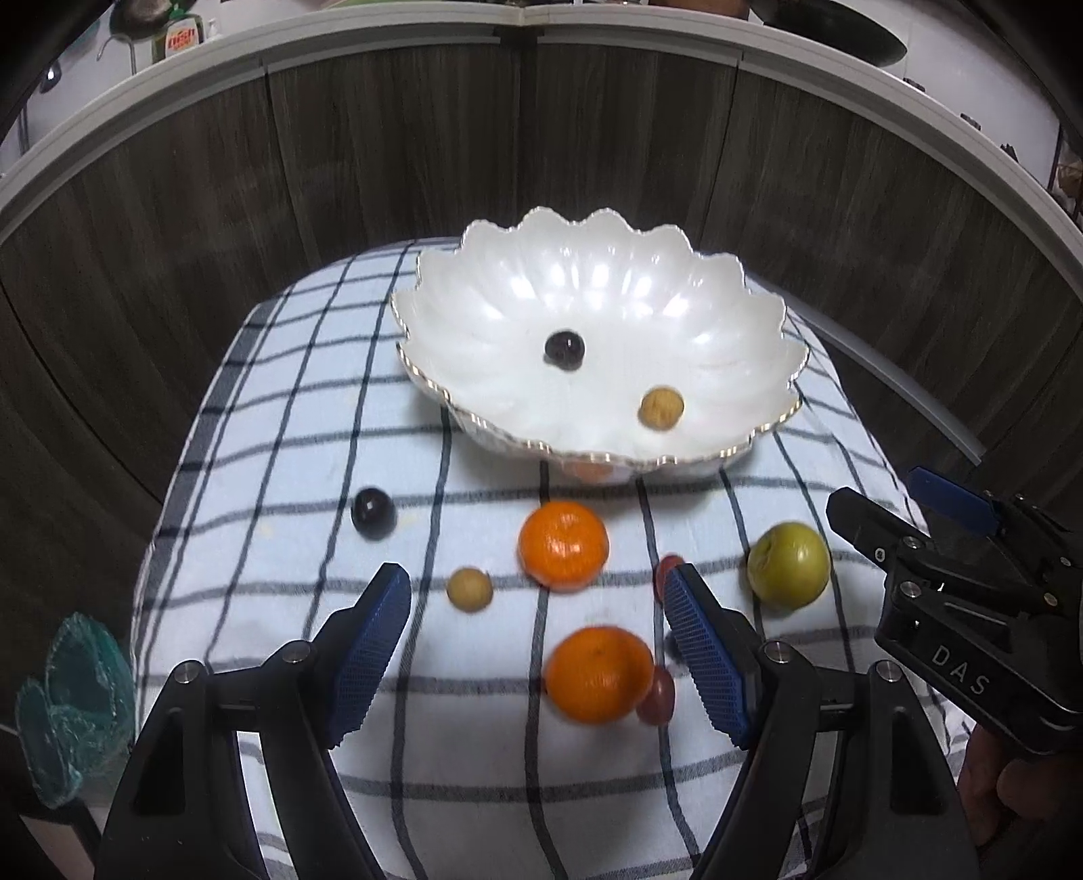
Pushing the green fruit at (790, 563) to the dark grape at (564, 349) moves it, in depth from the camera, farther
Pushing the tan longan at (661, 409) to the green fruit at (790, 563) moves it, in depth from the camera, closer
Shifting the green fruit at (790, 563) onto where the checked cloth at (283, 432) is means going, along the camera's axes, 30.3 cm left, 7.0 cm up and 8.5 cm forward.
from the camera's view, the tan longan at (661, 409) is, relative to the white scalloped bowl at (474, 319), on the right.
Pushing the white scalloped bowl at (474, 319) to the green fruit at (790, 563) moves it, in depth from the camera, closer
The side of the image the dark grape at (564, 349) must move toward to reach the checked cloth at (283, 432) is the left.
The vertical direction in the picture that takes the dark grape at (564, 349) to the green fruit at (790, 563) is down.
